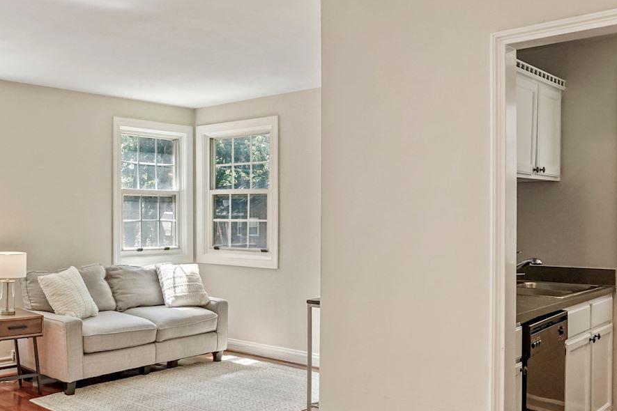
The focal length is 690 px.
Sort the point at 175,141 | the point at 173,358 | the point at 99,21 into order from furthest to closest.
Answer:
1. the point at 175,141
2. the point at 173,358
3. the point at 99,21

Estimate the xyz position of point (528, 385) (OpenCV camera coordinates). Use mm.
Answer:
(987, 838, 3550)

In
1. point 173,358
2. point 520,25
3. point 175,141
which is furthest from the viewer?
point 175,141

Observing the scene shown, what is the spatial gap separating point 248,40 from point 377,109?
1.50 m

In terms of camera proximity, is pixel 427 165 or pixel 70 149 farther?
pixel 70 149

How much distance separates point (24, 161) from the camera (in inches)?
218

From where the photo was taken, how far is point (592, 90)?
4.88m

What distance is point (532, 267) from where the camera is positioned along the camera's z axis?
16.2 feet

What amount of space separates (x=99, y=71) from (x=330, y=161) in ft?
8.37

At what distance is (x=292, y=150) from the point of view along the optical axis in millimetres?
6582

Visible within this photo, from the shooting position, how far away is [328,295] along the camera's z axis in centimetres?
356

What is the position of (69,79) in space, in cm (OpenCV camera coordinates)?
(-198, -106, 543)

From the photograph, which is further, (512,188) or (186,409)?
(186,409)

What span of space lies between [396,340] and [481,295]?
46cm

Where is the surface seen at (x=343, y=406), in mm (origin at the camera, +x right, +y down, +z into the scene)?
(143, 976, 3497)

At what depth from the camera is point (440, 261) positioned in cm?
320

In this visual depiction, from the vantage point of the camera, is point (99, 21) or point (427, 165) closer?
point (427, 165)

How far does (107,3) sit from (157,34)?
0.70 metres

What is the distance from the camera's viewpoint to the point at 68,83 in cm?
564

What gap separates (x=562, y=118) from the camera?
4.97m

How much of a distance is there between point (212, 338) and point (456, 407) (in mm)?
3423

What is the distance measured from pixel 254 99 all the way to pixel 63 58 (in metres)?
2.44

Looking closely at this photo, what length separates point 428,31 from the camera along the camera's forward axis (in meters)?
3.23
